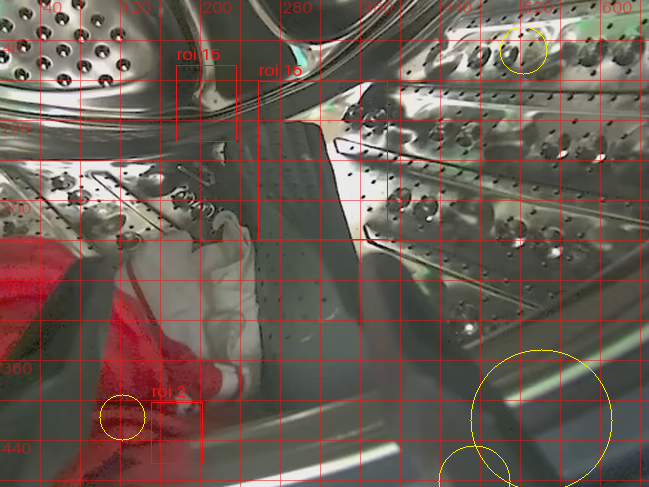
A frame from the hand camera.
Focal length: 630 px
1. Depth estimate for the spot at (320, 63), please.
around 0.424 metres
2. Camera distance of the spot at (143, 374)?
around 0.196 metres
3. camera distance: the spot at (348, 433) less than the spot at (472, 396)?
no
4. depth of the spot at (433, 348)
around 0.084 metres
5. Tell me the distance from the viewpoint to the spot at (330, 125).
around 0.407 metres
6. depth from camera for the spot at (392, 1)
around 0.405 metres
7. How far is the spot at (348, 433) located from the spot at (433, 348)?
around 0.097 metres
